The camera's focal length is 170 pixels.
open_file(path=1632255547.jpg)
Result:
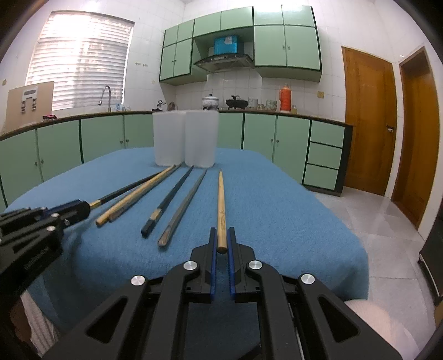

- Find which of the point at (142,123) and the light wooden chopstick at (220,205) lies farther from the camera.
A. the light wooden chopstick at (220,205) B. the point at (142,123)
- B
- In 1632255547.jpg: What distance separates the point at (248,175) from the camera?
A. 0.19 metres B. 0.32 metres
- B
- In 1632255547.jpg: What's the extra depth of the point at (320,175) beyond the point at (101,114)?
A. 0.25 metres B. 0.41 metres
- B
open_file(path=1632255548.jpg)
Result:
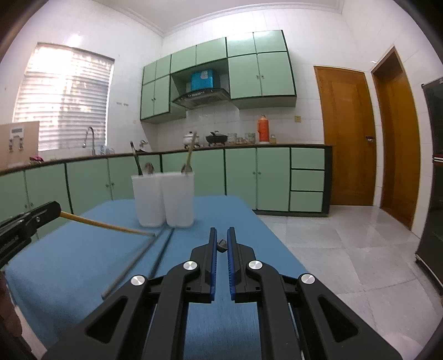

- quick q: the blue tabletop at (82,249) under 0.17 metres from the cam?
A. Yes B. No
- B
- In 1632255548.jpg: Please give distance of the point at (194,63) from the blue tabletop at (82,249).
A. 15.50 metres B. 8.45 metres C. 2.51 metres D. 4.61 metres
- C
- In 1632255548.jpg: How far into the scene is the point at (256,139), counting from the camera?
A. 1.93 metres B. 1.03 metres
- A
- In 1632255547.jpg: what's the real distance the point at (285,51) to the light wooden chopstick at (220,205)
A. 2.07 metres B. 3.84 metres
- A
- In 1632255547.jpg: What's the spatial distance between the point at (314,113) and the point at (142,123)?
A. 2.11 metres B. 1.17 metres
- A
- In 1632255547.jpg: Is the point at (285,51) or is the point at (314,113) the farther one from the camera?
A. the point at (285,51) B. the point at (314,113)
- B
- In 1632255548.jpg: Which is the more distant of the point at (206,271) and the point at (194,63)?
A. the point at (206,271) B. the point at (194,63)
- B
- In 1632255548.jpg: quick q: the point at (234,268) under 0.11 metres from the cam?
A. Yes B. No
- A
